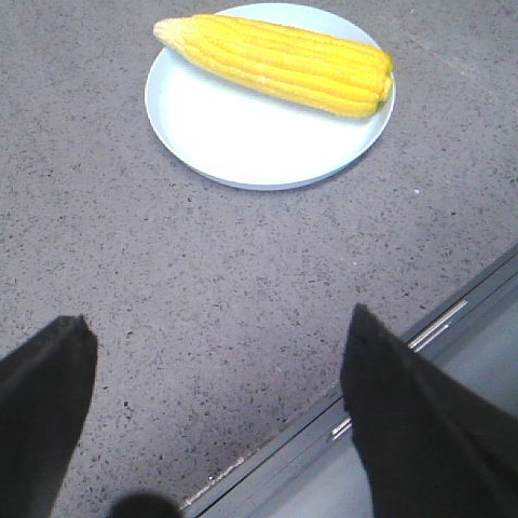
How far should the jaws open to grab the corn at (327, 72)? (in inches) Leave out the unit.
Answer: 1.9
